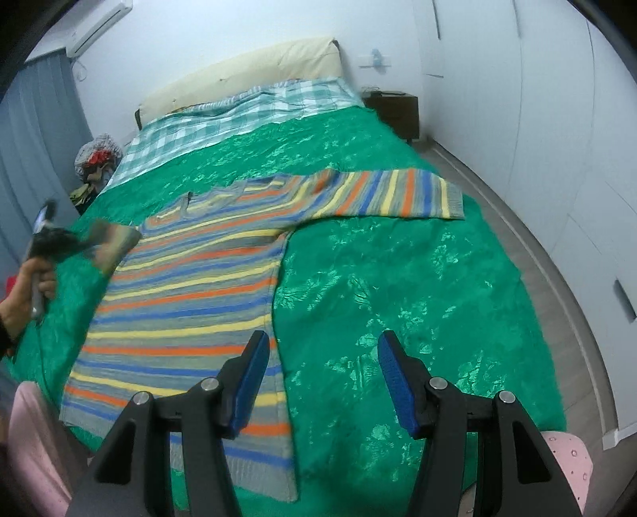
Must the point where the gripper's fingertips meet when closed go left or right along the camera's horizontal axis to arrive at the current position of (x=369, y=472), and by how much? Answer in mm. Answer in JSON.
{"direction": "right", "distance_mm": 32}

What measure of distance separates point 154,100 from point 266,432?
7.331ft

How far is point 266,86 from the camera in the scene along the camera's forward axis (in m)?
1.224

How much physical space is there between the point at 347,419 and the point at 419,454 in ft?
0.204

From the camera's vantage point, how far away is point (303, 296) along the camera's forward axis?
255 mm

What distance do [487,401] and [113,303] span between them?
0.481m

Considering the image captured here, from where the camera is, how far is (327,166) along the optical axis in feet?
1.502

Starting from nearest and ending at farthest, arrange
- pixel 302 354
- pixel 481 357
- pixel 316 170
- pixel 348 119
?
pixel 481 357 < pixel 302 354 < pixel 316 170 < pixel 348 119

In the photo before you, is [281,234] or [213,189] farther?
[213,189]

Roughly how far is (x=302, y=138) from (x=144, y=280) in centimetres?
58.2

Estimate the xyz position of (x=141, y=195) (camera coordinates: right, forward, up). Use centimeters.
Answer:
(-66.6, 68.7, 28.3)

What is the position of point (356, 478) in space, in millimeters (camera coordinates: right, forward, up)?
(24, 128, -147)

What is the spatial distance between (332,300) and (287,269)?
7.4 centimetres

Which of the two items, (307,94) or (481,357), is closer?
(481,357)

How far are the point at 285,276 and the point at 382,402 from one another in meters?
0.175

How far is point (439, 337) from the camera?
184mm

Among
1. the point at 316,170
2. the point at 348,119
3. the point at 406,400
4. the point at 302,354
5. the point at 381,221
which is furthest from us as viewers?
the point at 348,119

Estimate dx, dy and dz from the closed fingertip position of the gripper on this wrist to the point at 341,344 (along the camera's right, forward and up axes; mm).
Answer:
(15, 80, -27)

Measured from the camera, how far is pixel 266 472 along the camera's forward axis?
0.140 m

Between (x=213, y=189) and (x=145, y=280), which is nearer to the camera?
(x=145, y=280)

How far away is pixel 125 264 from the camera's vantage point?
0.376 meters

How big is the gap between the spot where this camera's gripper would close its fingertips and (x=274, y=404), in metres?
0.098

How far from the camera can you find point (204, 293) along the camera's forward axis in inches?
11.18

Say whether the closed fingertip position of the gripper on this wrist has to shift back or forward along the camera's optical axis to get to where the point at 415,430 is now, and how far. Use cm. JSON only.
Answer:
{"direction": "back", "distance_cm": 7.0}

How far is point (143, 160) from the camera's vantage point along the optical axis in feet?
3.940

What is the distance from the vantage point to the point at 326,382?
0.188m

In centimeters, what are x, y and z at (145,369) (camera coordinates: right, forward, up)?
(-20.9, 21.5, -11.3)
